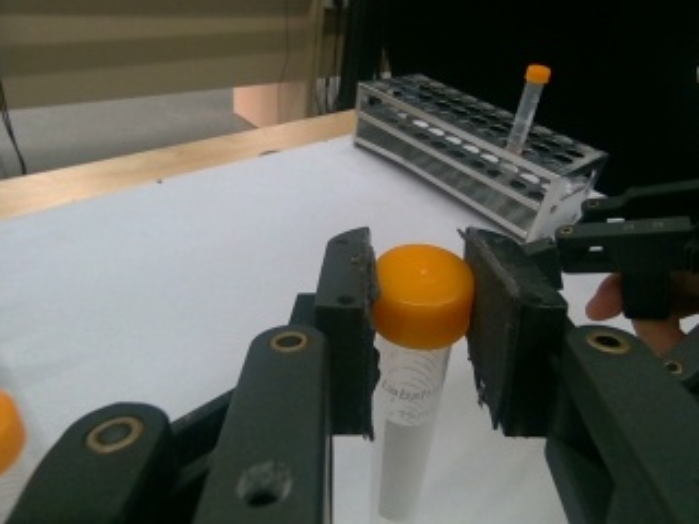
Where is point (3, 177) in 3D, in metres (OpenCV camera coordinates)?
(-0.993, -0.242, 1.392)

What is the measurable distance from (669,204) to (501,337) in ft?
0.575

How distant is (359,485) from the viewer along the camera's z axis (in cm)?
23.0

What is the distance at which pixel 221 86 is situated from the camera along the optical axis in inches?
63.57

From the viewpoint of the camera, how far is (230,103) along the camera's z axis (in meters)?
2.409

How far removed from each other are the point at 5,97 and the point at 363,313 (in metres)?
1.562

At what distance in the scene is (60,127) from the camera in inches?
76.89

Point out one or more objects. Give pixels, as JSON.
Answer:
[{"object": "clear tube", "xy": [424, 293]}]

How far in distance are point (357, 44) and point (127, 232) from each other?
1299 mm

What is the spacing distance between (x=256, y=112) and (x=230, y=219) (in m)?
1.934

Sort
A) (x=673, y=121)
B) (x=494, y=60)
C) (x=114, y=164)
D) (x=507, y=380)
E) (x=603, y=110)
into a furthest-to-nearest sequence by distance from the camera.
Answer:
(x=494, y=60), (x=603, y=110), (x=673, y=121), (x=114, y=164), (x=507, y=380)

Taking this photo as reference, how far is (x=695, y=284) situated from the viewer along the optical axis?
0.186m

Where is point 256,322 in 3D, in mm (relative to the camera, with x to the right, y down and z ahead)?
(-60, 39, 309)

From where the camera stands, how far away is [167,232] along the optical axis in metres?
0.374

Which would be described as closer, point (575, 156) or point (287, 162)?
point (575, 156)

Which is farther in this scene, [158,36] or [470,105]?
[158,36]

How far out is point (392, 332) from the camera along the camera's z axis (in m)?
0.097

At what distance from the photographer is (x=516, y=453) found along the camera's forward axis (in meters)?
0.254
